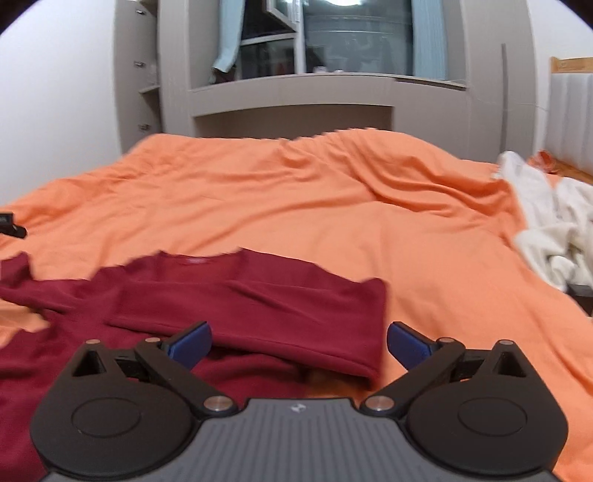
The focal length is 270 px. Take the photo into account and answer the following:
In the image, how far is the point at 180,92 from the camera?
1580 millimetres

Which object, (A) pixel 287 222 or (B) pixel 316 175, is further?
(B) pixel 316 175

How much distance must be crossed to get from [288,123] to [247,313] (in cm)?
177.8

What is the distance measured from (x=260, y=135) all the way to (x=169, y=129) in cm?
70.6

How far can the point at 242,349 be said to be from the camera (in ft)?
0.77

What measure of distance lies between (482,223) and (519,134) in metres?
1.44

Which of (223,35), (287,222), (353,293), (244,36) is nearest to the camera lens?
(353,293)

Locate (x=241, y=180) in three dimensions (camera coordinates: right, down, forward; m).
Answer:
(-0.170, -0.230, 0.795)

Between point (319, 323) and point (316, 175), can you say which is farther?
point (316, 175)

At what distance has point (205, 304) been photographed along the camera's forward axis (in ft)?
0.99

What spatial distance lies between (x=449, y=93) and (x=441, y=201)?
121.4 cm

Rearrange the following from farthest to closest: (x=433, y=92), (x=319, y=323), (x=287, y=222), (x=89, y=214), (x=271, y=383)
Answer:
(x=433, y=92)
(x=89, y=214)
(x=287, y=222)
(x=319, y=323)
(x=271, y=383)

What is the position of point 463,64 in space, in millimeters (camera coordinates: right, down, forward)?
(1030, -1201, 1166)

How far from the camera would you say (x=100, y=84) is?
1289 mm

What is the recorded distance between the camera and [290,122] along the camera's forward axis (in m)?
1.76

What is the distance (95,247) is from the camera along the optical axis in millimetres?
490

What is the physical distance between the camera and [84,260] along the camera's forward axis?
45.1 cm

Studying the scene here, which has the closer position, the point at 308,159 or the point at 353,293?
the point at 353,293

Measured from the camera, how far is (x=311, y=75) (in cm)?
139.0

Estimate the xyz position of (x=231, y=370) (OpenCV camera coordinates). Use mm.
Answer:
(-53, 89, 200)

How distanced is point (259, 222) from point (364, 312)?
1.091ft

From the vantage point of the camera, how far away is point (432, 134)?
4.586 feet

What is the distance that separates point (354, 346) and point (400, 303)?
11.3 centimetres
